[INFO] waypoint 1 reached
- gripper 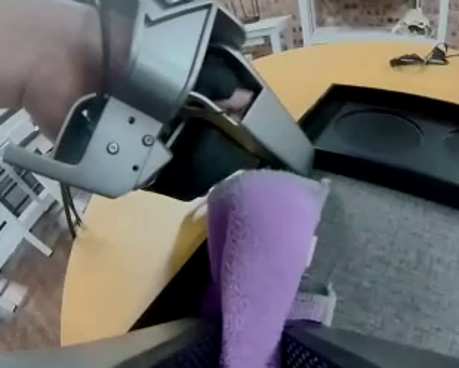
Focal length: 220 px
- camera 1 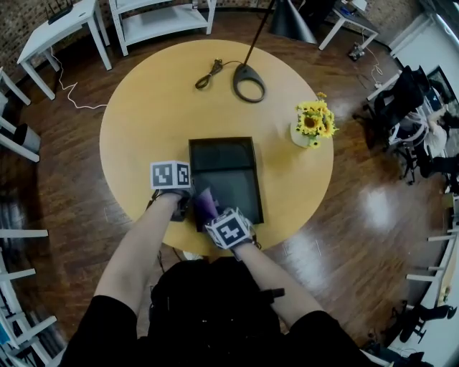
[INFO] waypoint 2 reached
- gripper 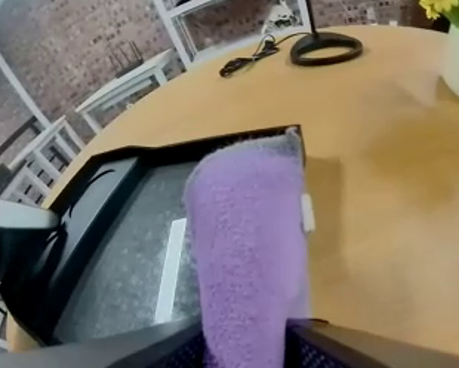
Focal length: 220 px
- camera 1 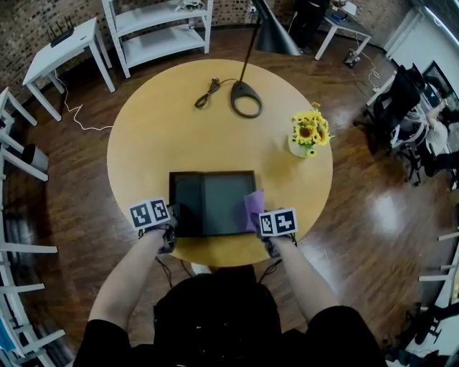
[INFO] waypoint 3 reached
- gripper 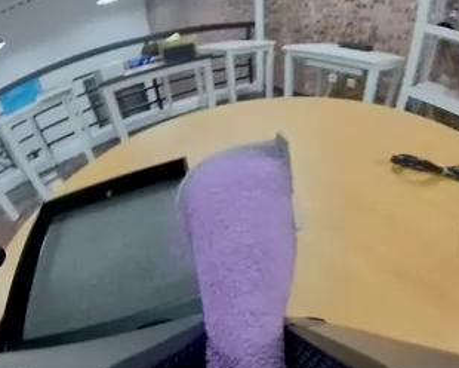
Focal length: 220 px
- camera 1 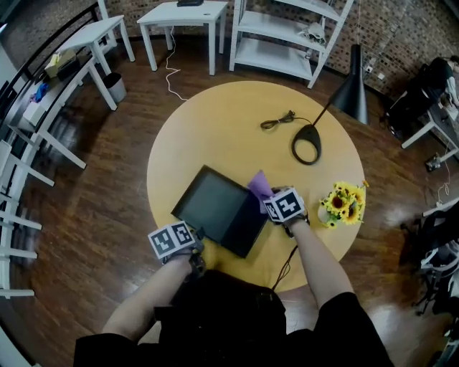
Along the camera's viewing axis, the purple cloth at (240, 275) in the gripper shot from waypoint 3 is 8.4 cm out.
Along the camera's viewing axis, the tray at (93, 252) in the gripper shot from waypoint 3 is 21.6 cm out.
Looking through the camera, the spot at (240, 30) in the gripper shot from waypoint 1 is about 11.2 cm away.
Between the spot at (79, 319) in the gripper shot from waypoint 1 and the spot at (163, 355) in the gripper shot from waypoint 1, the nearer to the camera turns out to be the spot at (163, 355) in the gripper shot from waypoint 1.
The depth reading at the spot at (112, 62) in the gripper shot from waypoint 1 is 9.7 cm.
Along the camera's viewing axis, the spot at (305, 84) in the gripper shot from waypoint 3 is 253.6 cm out.
